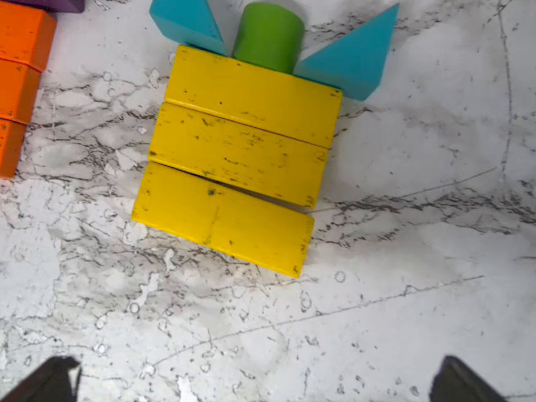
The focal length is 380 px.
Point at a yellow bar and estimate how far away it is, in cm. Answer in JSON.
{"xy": [248, 227], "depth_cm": 19.6}
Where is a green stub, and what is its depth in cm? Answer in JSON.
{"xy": [270, 27], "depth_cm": 20.3}
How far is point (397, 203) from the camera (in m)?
0.210
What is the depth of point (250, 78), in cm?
20.2
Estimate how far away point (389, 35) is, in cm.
18.8
